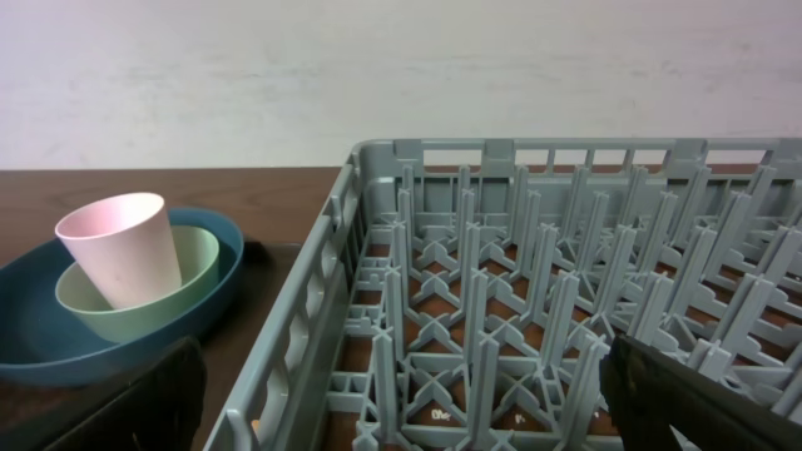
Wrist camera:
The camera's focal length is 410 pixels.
**Question:** To get the cup centred in the shot as soon as possible, should the camera turn right or left?
**Answer:** left

**Question:** If this photo were rotated 180 degrees, would the cup end up right of centre?
**Answer:** yes

